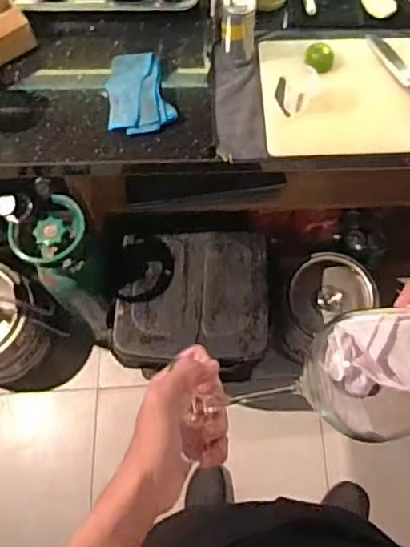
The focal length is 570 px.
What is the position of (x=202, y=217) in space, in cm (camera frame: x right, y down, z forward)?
(-0.4, -13.0, 129.9)

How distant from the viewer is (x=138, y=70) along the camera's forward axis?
3.115 feet

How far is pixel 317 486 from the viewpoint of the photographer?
4.787 ft

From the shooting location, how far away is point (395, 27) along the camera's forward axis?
1008 mm

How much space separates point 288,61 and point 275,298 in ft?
1.881

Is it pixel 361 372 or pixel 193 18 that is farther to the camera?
pixel 193 18

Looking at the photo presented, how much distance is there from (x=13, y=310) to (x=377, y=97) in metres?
0.917

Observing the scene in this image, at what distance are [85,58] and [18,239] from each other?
35.0 centimetres

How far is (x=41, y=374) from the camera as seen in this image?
1.555 m

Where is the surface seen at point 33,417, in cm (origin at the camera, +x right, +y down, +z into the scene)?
(-42.2, 34.4, 155.2)

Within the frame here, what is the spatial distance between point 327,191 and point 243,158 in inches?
10.74

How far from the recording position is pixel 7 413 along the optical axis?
1.560m

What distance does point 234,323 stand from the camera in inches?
47.41

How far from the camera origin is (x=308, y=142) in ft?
3.321

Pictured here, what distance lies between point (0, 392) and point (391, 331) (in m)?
1.346

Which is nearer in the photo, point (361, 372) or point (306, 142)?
point (361, 372)

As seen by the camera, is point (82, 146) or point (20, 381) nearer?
point (82, 146)

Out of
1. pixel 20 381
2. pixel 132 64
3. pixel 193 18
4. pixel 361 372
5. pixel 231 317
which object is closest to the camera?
pixel 361 372

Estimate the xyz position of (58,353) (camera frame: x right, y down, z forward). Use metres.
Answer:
(-0.371, 0.193, 1.560)

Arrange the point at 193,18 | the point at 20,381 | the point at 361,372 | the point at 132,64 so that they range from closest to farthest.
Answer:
the point at 361,372, the point at 132,64, the point at 193,18, the point at 20,381

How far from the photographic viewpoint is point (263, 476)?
4.756ft

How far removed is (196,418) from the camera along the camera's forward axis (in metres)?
0.499

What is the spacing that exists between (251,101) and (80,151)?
1.005 ft
